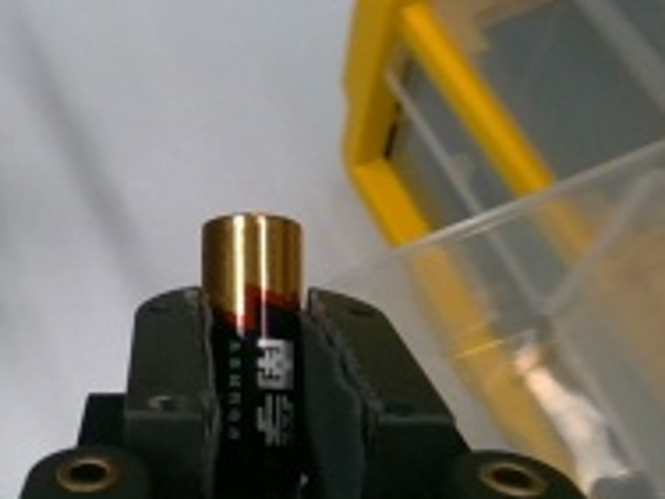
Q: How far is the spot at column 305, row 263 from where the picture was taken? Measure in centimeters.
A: About 37.6 cm from the camera.
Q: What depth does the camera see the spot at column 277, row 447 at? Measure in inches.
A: About 3.7 in from the camera.
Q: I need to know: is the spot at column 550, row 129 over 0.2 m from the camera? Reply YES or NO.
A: YES
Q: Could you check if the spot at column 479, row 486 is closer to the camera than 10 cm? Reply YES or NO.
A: YES
